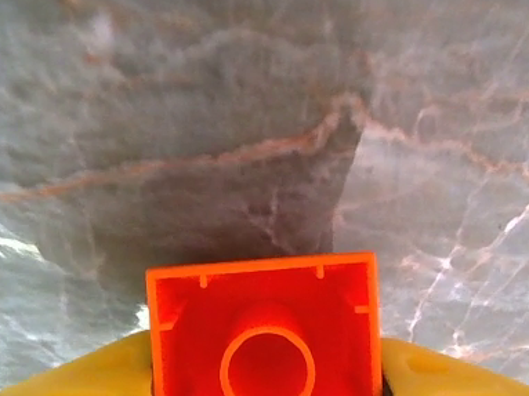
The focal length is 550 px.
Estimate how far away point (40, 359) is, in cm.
9.9
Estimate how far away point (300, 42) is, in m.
0.07
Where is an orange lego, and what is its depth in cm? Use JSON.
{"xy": [267, 370], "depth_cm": 9.7}
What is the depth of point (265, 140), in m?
0.08
